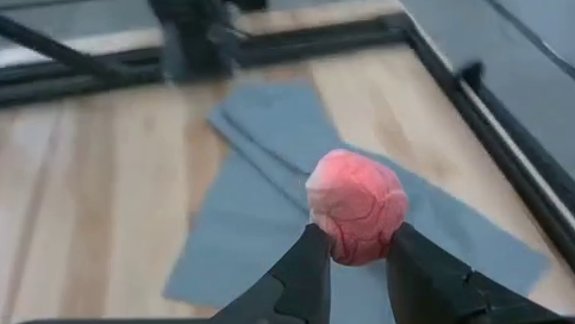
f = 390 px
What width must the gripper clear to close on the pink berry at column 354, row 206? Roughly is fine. About 0.03 m.
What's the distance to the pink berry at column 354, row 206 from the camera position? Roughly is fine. About 0.10 m.
